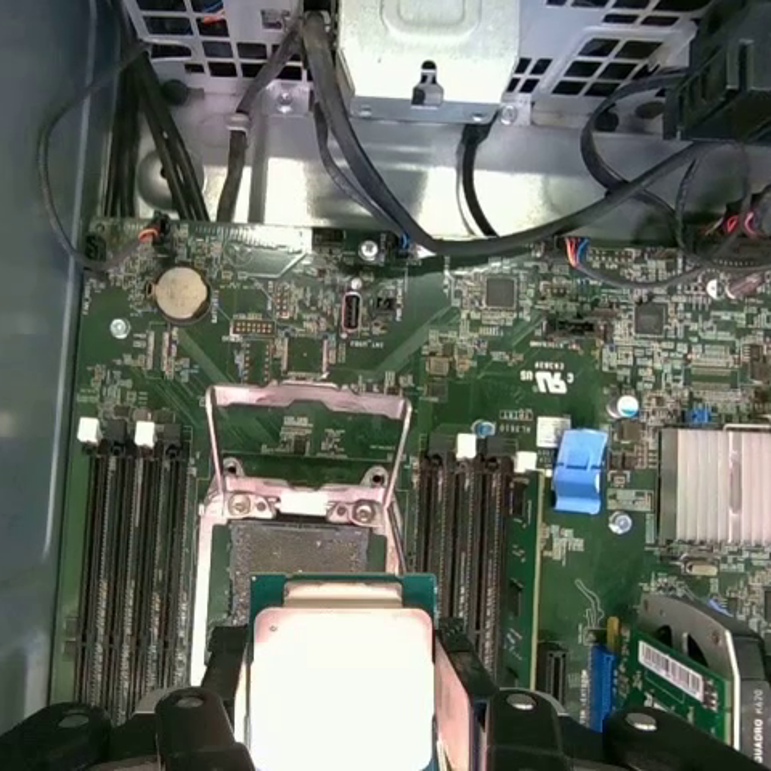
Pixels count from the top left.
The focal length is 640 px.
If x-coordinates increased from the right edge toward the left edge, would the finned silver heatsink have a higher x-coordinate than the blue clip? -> no
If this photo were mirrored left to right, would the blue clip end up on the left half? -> yes
